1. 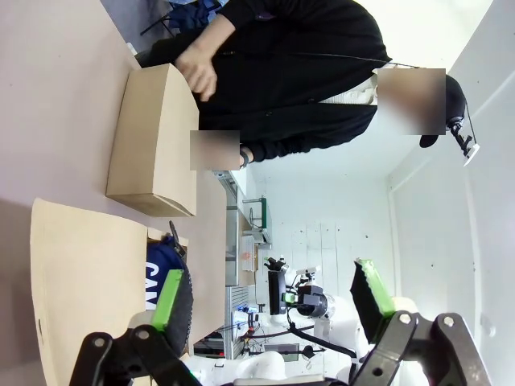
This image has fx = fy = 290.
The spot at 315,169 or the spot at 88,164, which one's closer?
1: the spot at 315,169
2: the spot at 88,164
2
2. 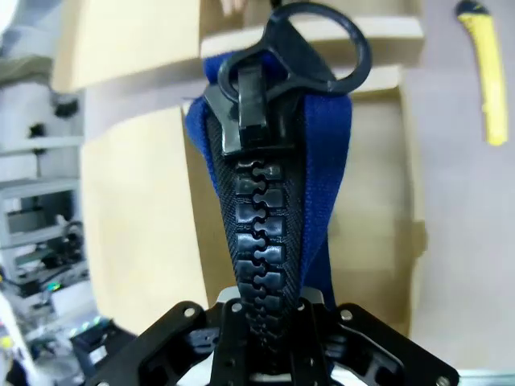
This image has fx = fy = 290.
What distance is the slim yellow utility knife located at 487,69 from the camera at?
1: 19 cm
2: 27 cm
1
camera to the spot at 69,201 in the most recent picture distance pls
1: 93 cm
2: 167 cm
2
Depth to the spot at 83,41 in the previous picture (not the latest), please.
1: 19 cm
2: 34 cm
2
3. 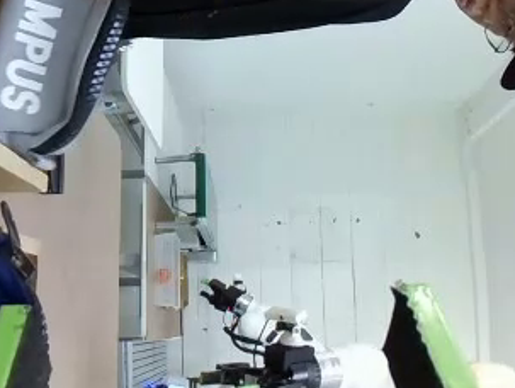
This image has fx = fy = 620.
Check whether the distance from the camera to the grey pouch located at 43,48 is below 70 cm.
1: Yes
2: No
1
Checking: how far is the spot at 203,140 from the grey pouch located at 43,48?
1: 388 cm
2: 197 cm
1
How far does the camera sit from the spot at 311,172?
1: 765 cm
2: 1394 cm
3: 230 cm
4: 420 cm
4
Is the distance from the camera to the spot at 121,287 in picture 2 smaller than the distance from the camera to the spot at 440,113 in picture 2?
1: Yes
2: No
2
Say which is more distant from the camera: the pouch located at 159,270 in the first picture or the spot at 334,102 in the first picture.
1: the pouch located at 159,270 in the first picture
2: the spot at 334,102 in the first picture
2
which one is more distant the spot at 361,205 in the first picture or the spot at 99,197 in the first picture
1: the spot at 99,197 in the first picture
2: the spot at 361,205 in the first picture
2
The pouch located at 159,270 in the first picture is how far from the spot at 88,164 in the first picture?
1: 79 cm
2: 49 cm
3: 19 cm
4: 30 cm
3
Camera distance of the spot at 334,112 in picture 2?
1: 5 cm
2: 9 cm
2
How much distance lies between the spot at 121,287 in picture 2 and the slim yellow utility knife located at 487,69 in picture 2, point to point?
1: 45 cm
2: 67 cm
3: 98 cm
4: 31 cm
1
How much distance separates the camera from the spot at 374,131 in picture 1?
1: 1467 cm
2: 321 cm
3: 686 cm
2
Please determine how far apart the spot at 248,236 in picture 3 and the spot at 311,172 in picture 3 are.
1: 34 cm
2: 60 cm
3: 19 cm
2
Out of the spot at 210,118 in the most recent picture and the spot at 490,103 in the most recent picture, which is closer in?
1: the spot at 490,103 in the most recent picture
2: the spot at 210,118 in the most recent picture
1
